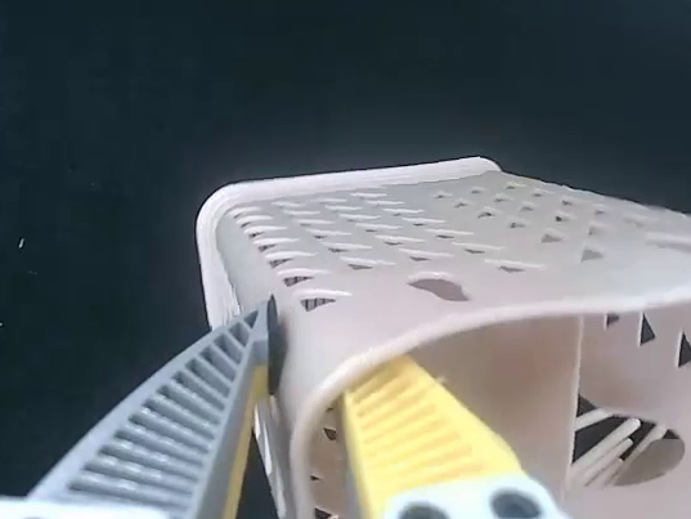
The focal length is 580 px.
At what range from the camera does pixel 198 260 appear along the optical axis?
269 millimetres

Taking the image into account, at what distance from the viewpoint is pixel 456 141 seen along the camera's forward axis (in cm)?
30.9

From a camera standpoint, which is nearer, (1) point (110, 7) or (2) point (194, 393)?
(2) point (194, 393)

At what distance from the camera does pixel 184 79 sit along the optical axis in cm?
27.9

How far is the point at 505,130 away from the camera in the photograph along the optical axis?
316 millimetres

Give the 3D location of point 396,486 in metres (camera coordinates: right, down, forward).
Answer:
(0.007, 0.032, 0.084)

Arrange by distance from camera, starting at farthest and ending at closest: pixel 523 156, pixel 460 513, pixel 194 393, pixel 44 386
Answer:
pixel 523 156
pixel 44 386
pixel 194 393
pixel 460 513

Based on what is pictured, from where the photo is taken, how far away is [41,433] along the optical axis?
0.24 m

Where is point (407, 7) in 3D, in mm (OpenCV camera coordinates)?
(34, -138, 316)

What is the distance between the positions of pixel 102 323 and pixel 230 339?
0.16m

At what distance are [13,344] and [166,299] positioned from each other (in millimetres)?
64

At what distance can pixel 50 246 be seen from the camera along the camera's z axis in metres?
0.26

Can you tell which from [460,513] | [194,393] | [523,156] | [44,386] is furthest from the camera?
[523,156]

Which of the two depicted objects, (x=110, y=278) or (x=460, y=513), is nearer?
(x=460, y=513)

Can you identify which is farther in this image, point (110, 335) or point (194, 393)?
point (110, 335)

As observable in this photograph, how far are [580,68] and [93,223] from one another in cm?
27.6

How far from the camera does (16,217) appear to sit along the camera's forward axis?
25.5 cm

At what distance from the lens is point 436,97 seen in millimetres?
309

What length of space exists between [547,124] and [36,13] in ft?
0.88

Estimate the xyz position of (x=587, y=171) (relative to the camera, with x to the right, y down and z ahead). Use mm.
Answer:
(133, -48, 322)

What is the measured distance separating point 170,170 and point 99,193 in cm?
3.3

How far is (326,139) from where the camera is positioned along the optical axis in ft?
0.95
